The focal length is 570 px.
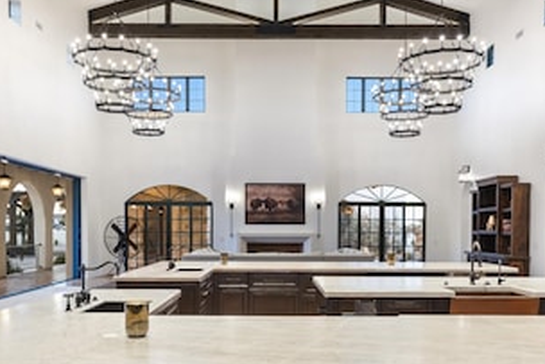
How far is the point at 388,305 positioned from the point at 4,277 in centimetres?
1178

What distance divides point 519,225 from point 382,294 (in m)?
7.36

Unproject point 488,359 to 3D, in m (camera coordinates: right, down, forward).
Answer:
(0.81, 0.67, 2.09)

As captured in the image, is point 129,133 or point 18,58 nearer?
point 18,58

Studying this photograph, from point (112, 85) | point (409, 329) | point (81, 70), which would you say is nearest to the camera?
point (409, 329)

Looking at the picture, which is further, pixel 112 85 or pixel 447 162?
pixel 447 162

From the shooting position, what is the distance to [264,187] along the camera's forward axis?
14.9 m

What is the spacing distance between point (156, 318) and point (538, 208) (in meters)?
9.35

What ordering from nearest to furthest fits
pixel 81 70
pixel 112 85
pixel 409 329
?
1. pixel 409 329
2. pixel 112 85
3. pixel 81 70

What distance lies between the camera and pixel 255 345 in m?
2.32

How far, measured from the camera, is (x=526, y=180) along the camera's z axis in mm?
11126

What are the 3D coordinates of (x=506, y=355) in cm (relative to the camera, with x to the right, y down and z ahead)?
(90, 67, 214)

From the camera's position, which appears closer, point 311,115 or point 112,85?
point 112,85

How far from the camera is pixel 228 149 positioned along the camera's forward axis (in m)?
15.8

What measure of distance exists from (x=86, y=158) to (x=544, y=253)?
10.4m

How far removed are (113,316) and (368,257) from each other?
745 cm

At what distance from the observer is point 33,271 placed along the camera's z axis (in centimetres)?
1561

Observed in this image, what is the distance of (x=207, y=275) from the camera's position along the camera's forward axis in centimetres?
607

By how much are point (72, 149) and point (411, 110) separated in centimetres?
759

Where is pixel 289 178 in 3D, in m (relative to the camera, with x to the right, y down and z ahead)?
(0.44, -0.05, 14.94)

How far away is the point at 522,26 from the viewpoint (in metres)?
11.7

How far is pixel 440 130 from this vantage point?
15734 millimetres

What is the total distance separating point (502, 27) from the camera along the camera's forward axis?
12.8 metres
